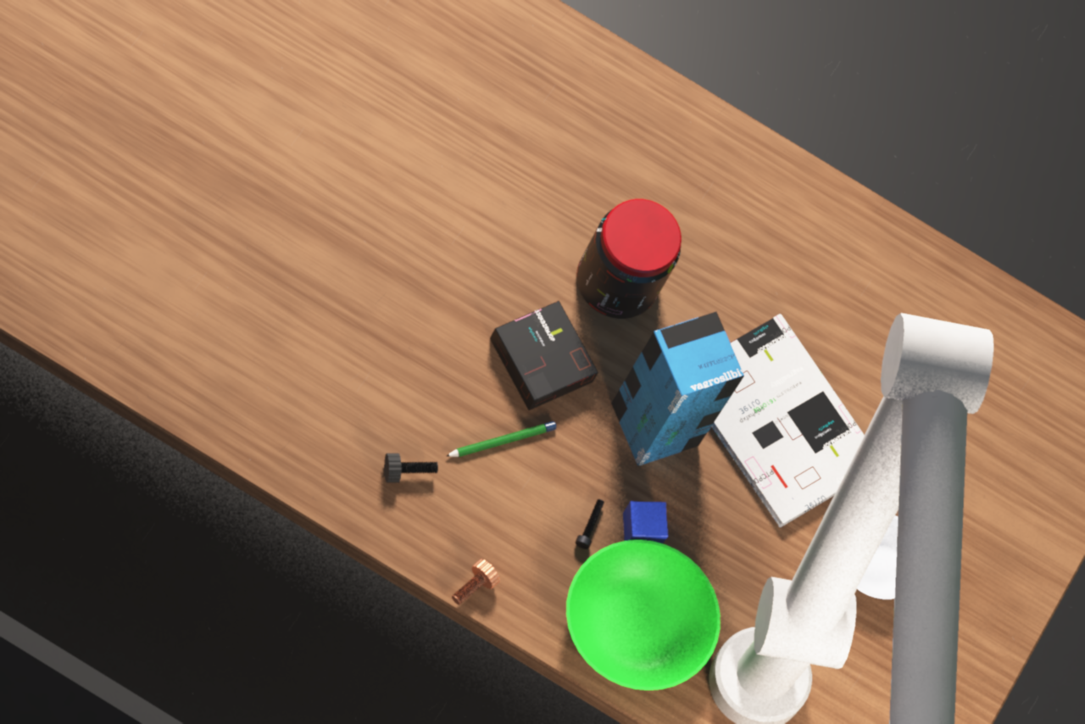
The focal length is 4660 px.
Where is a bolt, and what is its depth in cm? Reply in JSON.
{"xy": [480, 579], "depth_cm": 448.6}
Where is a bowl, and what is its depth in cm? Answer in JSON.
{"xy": [643, 615], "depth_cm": 452.2}
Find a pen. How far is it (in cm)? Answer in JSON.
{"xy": [503, 439], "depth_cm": 455.5}
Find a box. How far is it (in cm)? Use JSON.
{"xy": [677, 388], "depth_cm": 440.6}
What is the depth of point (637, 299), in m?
4.584
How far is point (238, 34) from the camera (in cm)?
466.6
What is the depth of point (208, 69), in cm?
464.5
